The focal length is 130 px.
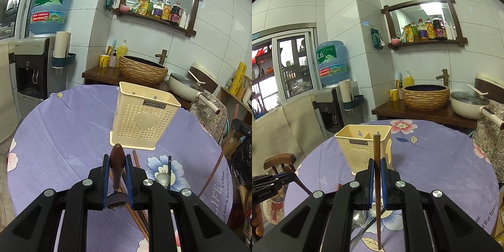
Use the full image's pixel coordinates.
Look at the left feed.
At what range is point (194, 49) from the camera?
3.050 feet

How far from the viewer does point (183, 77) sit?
0.84 m

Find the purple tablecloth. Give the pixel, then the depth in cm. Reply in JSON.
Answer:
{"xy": [59, 149], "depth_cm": 27.7}

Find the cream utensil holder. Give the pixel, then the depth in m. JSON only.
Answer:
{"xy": [144, 117], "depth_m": 0.283}

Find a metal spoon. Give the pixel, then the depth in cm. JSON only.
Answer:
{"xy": [162, 179], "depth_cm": 28.5}

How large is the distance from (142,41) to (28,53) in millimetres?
962

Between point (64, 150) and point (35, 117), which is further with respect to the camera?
point (35, 117)

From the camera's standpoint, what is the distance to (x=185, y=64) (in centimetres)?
104.4

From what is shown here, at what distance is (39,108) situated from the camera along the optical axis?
14.46 inches

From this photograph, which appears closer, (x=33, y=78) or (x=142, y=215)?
(x=142, y=215)

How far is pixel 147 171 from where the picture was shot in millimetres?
296

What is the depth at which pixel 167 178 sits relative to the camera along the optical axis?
0.949 feet

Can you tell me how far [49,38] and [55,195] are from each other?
789 mm

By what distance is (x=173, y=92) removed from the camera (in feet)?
2.73

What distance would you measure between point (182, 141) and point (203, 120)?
1.729 feet

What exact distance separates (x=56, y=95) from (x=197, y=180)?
1.921 ft

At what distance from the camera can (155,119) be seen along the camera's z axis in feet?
0.95

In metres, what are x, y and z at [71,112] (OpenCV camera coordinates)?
(-0.181, -0.044, 0.397)

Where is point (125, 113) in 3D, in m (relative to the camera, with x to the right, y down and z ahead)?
(-0.001, -0.027, 0.272)

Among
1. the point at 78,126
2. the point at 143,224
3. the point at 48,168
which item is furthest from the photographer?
the point at 78,126
